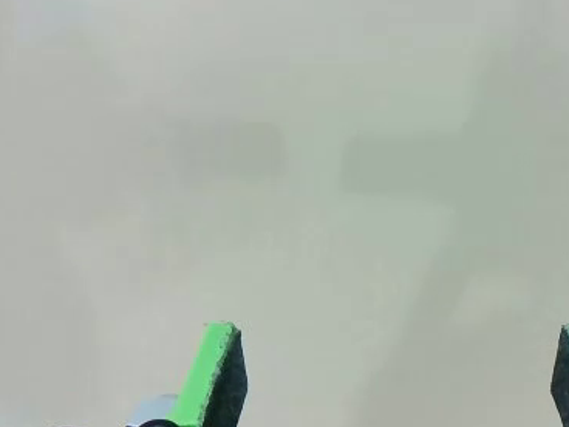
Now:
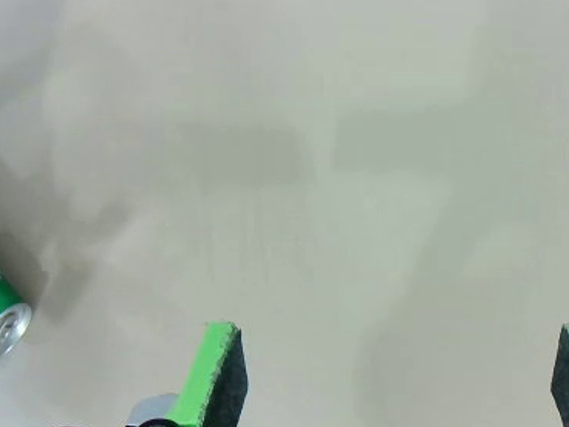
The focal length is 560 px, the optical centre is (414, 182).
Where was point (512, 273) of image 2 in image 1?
[528, 298]
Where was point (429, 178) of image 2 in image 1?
[460, 208]
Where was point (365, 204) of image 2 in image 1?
[401, 228]
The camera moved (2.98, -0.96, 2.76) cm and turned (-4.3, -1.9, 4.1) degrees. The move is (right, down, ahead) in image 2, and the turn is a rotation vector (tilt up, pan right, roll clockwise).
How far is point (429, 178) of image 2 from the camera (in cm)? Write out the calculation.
In image 1: (460, 208)
Lens distortion: small
With the camera's turn undone = (460, 208) rotated by (4.3, 1.9, -4.1) degrees = (479, 162)
Shift in x = 479 − 429 = 50 px
Pixels from centre = 479 − 414 = 65 px
Depth = (focal length × move right − pixels from centre × move ahead) ÷ shift = (560 × 2.98 − 65 × 2.76) ÷ 50 = (1668.8 − 179.4) ÷ 50 = 1489.4 ÷ 50 = 29.8 cm
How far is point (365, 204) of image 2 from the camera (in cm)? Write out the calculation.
In image 1: (401, 228)
Lens distortion: small
With the camera's turn undone = (401, 228) rotated by (4.3, 1.9, -4.1) degrees = (421, 186)
Shift in x = 421 − 365 = 56 px
Pixels from centre = 421 − 414 = 7 px
Depth = (focal length × move right − pixels from centre × move ahead) ÷ shift = (560 × 2.98 − 7 × 2.76) ÷ 56 = (1668.8 − 19.32) ÷ 56 = 1649.48 ÷ 56 = 29.5 cm
